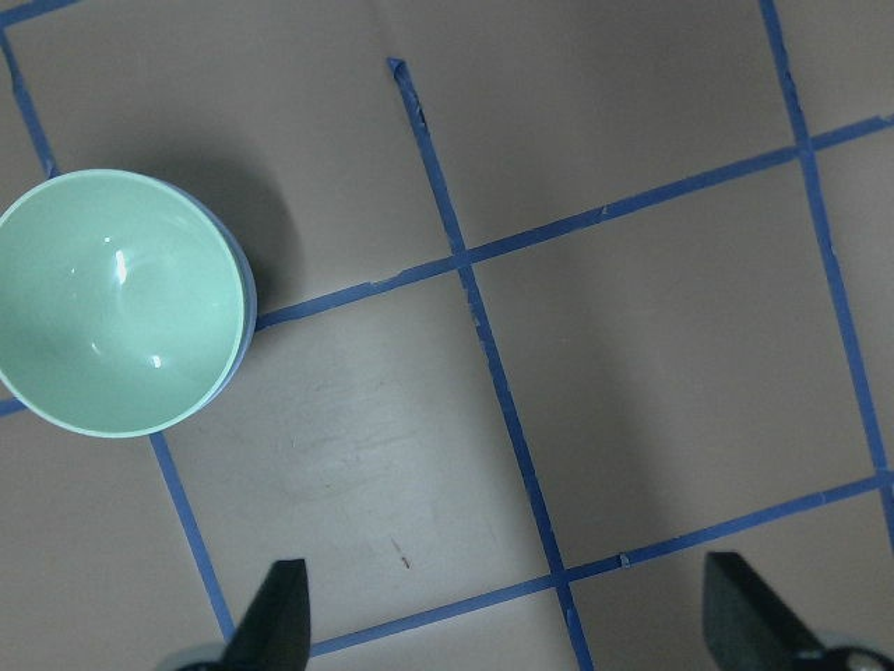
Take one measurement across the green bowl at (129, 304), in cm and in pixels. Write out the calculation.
Physical size ≈ 14.8 cm
Edges: (128, 172), (128, 435)
Apparent size = 435 − 172 = 263 px
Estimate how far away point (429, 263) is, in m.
0.439
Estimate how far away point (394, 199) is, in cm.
43.4
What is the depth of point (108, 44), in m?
0.419
